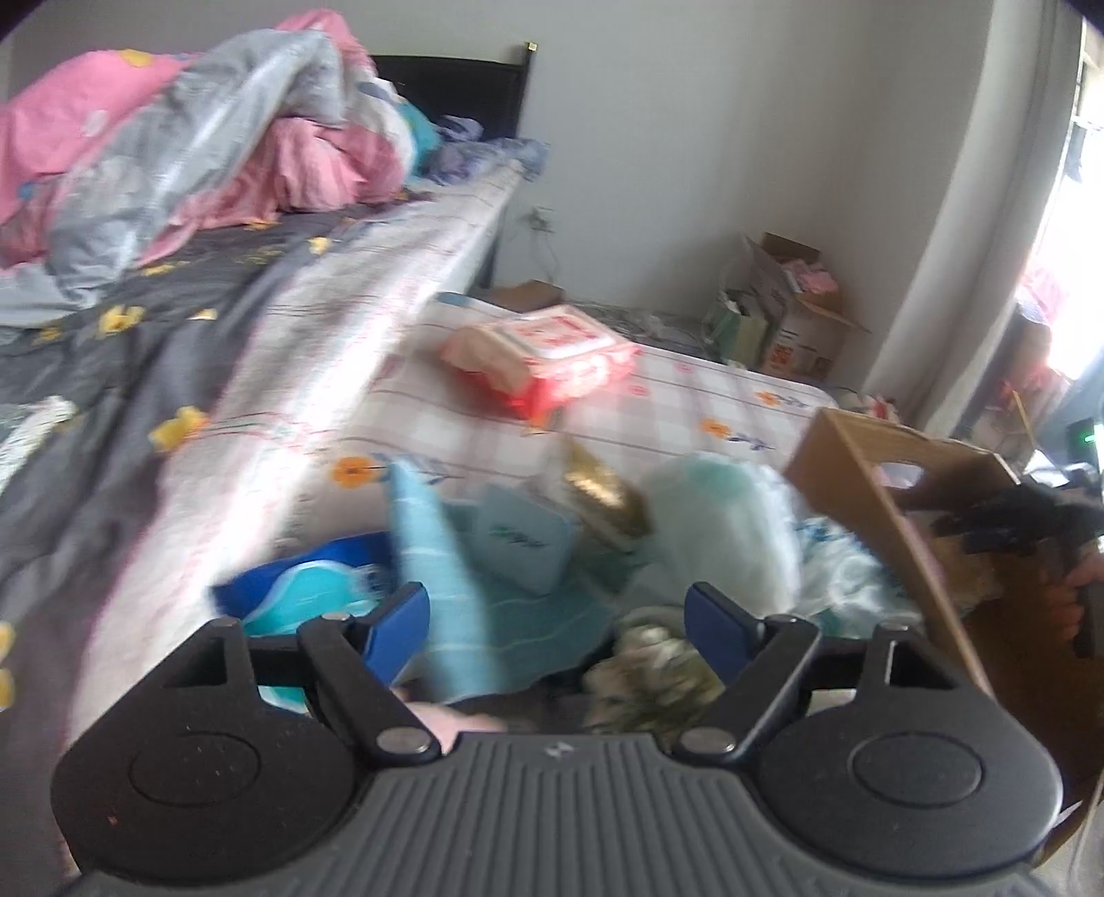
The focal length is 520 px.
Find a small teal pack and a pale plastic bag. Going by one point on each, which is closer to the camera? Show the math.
Small teal pack: pixel (524, 544), depth ≈ 31.6 cm
Pale plastic bag: pixel (725, 524), depth ≈ 27.1 cm
Compare the depths: 27.1 < 31.6
Closer to the camera: pale plastic bag
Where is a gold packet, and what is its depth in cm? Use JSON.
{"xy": [600, 486], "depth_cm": 31.8}
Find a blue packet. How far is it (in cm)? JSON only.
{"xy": [303, 587], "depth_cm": 24.0}
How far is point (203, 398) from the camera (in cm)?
34.1
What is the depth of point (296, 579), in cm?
24.0
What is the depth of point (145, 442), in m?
0.283
